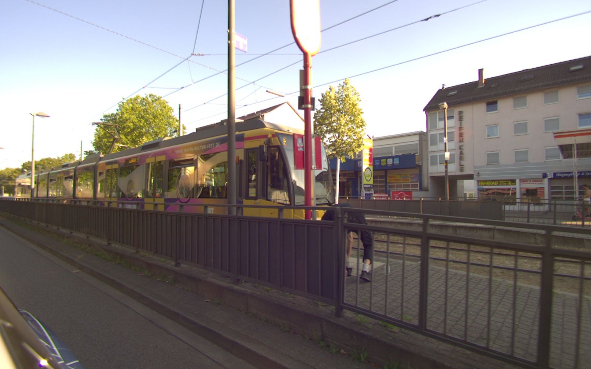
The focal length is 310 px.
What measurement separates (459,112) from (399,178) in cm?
990

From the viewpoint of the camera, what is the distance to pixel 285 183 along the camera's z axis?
838cm

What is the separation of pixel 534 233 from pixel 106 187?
16.3 meters

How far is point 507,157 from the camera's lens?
31.8 metres

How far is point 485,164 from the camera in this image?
3321 cm

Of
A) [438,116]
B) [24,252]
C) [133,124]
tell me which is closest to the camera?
[24,252]

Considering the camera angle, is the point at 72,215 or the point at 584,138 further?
the point at 584,138

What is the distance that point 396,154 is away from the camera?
38.9m

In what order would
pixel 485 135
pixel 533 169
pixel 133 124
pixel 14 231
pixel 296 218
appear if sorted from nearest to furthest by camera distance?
1. pixel 296 218
2. pixel 14 231
3. pixel 533 169
4. pixel 485 135
5. pixel 133 124

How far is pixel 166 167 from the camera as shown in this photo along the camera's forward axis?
10332 millimetres

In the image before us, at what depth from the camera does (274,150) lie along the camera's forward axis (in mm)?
8658

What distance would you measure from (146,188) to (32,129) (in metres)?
6.25

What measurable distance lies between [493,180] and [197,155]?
34029 mm

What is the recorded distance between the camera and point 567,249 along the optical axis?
7.60m

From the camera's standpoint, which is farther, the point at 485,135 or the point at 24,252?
the point at 485,135

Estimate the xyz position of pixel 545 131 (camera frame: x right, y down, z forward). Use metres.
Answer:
(24.69, -4.88, 29.76)

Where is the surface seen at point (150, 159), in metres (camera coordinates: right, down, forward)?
(-5.05, -0.83, 11.10)

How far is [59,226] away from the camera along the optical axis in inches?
355

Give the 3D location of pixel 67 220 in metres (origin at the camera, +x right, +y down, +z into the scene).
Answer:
(-6.10, 0.99, 8.38)

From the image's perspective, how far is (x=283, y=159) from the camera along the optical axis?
7239 mm

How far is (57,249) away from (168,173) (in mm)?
3871

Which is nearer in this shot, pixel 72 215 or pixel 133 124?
pixel 72 215

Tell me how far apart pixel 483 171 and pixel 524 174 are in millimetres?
3661
